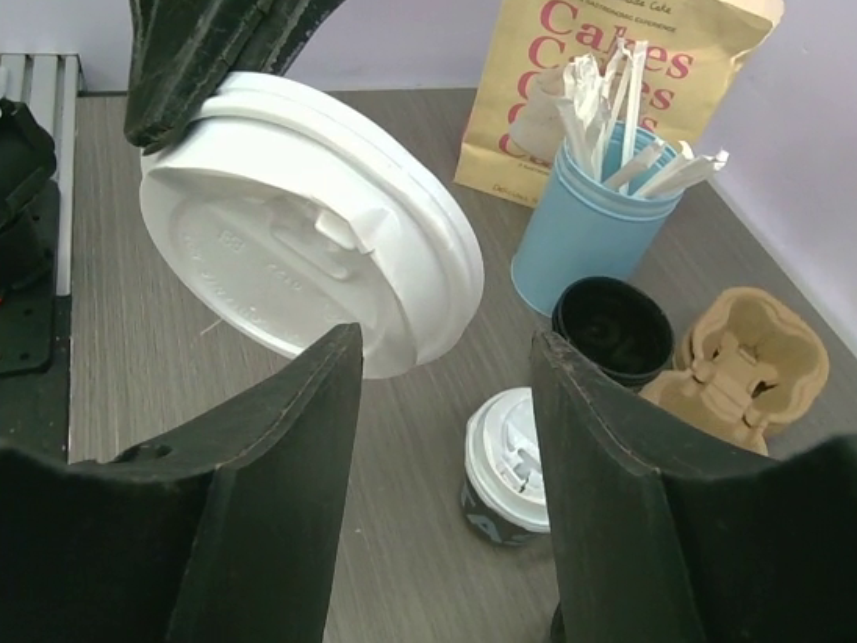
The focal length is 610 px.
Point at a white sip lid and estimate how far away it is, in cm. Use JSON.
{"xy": [293, 215], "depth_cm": 13.1}
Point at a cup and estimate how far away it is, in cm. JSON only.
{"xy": [502, 499], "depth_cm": 34.5}
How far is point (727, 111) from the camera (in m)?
0.782
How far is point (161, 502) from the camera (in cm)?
4.8
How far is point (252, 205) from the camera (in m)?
0.133
